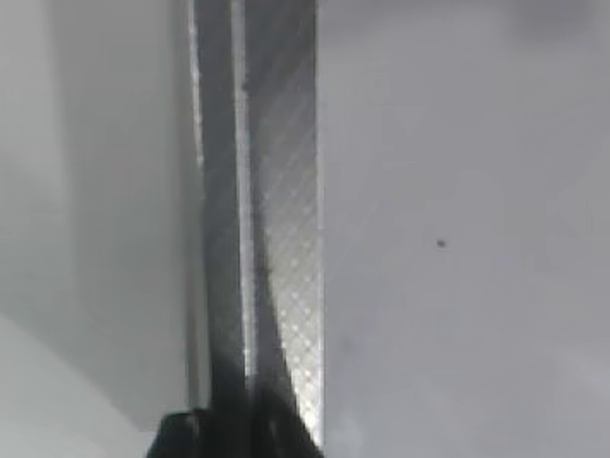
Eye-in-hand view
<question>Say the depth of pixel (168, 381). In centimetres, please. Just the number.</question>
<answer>16.0</answer>
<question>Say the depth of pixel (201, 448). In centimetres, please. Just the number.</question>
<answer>10.3</answer>
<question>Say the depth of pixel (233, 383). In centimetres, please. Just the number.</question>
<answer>12.8</answer>
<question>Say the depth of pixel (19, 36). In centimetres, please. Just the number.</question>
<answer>13.6</answer>
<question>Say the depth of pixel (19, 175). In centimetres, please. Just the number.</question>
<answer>14.2</answer>
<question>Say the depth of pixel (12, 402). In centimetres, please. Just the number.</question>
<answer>15.4</answer>
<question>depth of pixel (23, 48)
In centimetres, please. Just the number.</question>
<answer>13.6</answer>
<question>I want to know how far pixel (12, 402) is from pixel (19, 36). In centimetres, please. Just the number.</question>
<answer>6.8</answer>
